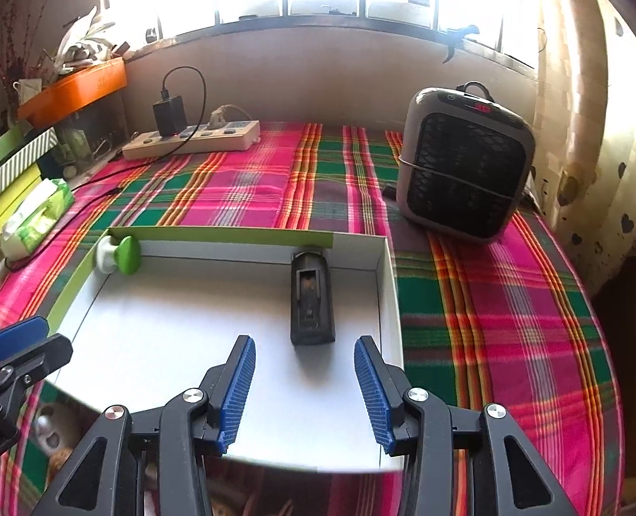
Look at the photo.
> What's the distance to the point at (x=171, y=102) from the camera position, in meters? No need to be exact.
0.34m
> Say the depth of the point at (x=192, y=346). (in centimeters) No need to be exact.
16cm
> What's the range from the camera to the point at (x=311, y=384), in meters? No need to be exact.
0.15m
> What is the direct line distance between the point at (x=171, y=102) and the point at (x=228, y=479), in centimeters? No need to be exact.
48cm
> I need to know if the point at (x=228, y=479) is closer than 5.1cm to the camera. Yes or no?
no
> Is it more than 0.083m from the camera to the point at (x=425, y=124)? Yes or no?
yes
